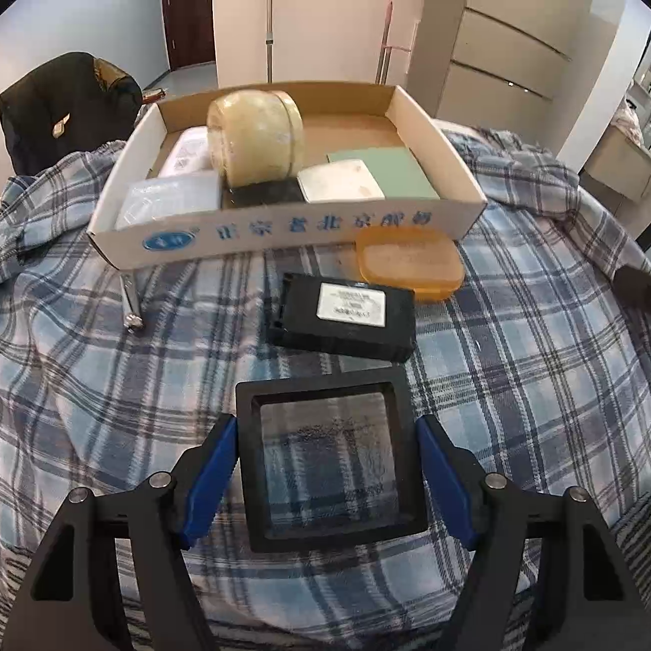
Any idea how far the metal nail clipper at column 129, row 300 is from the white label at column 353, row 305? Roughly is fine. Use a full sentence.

The metal nail clipper and the white label are 128 mm apart.

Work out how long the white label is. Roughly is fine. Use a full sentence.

The span of the white label along its longest direction is 32 mm.

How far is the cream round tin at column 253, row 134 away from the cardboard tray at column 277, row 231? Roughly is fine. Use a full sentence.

The distance separating the cream round tin and the cardboard tray is roughly 59 mm.

